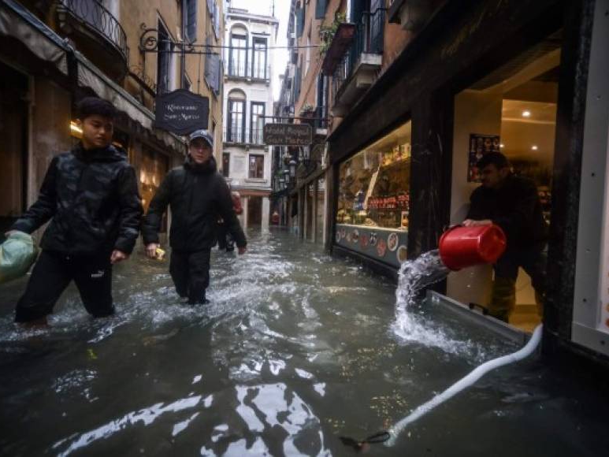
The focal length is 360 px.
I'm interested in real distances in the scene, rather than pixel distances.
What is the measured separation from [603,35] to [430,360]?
2.38 metres

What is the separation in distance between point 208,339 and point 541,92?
5.50 meters

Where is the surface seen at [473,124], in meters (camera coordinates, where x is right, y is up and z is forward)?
(2.31, 1.42, 5.04)

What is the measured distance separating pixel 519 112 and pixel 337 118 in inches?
270

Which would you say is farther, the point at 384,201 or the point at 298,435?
the point at 384,201

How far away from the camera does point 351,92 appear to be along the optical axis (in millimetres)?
8713

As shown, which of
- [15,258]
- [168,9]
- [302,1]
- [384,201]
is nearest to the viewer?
[15,258]

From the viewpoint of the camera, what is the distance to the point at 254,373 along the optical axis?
2.43 metres

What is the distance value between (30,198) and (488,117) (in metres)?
7.76

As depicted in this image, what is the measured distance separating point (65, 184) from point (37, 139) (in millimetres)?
5113

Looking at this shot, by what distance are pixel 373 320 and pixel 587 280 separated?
195cm

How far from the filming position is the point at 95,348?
2.72 m

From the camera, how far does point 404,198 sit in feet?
22.2

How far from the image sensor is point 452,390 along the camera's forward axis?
83.5 inches

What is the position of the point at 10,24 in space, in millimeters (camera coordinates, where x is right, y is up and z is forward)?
(-3618, 2506, 4414)

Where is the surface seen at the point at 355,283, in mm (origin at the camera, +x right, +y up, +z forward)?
(863, -926, 6179)

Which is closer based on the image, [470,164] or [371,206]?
[470,164]

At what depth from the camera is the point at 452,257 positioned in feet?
9.79

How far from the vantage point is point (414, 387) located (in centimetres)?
229

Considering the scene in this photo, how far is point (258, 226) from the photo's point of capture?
36.8 m

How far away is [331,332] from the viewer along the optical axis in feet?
11.0

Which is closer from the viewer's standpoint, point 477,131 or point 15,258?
point 15,258

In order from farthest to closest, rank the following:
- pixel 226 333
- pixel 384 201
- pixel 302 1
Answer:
pixel 302 1, pixel 384 201, pixel 226 333
